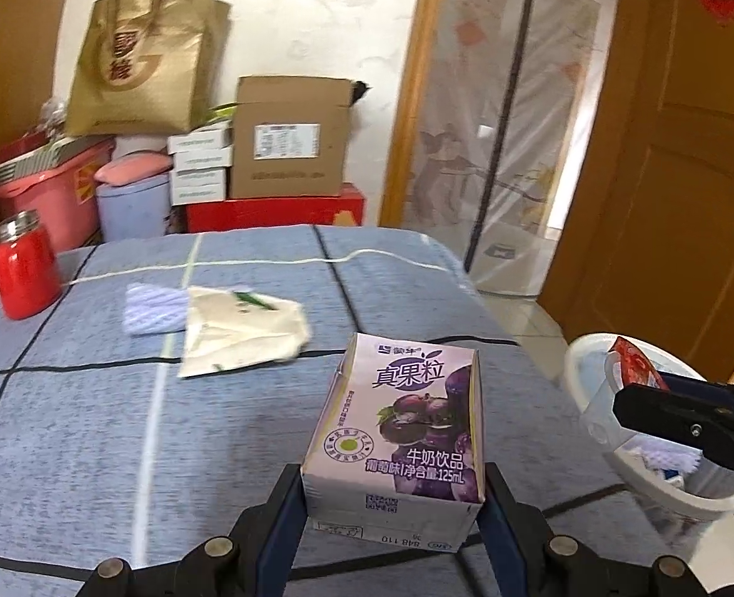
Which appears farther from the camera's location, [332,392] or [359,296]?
[359,296]

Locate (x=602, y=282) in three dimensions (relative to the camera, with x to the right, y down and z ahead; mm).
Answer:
(809, -88, 1161)

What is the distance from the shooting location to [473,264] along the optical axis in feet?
5.013

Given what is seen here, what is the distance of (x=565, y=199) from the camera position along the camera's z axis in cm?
143.8

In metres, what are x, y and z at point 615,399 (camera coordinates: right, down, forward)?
(0.100, 0.037, 0.128)

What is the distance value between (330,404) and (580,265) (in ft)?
4.889

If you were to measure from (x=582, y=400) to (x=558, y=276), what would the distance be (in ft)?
4.499

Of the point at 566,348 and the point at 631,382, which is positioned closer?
the point at 631,382

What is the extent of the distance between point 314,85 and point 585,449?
77.7 cm

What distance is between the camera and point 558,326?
4.800 feet

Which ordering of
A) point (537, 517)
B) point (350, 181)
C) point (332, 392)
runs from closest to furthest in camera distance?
point (537, 517)
point (332, 392)
point (350, 181)

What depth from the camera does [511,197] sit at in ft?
4.562

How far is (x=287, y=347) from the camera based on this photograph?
0.824 ft

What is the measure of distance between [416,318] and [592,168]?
4.420 ft

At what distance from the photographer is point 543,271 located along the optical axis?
5.219 feet

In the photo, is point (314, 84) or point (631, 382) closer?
point (631, 382)

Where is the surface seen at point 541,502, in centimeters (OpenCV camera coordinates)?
(10.0, 11.3, 17.9)

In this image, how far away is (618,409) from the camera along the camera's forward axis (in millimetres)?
126

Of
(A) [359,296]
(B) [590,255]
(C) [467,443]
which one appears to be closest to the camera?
(C) [467,443]

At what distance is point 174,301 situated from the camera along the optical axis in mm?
271

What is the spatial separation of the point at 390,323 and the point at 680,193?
1.002 metres

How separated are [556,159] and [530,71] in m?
0.380

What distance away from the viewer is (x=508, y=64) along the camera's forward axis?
3.669ft
